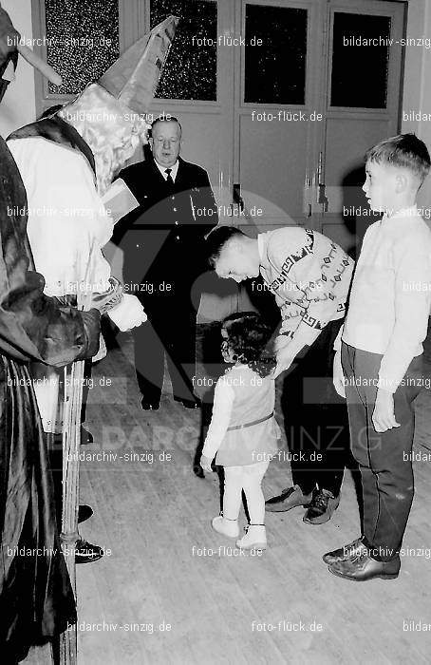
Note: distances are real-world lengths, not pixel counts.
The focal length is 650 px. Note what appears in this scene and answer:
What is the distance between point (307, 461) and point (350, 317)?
76 centimetres

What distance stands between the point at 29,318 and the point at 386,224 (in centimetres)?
104

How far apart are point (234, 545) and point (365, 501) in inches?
20.2

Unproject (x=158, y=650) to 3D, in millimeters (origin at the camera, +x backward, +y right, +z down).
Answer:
(-1746, -153, 848)

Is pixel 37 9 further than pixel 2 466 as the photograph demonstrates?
Yes

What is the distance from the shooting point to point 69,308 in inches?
51.7

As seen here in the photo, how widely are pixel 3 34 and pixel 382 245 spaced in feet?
3.51

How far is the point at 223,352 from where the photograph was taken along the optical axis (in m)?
2.16

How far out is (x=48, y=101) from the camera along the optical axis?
4.91 m

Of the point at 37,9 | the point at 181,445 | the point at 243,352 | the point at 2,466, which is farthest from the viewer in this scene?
the point at 37,9

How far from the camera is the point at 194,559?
7.18 ft

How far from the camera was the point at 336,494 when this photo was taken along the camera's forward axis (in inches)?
99.0

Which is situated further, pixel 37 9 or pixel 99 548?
pixel 37 9

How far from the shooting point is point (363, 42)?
560 centimetres

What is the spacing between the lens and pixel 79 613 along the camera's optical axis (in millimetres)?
1894

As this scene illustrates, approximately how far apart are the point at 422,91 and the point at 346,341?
4441 mm

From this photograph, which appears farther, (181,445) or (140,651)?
(181,445)

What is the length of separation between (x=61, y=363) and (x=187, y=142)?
4.38 metres

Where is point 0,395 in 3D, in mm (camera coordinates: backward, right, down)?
(-1325, -436, 128)

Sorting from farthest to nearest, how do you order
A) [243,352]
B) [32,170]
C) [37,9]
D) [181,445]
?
[37,9]
[181,445]
[243,352]
[32,170]

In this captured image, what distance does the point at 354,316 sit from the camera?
1875mm

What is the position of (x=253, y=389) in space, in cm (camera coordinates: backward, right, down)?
(-215, 13, 19)

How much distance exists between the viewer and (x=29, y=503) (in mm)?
1418
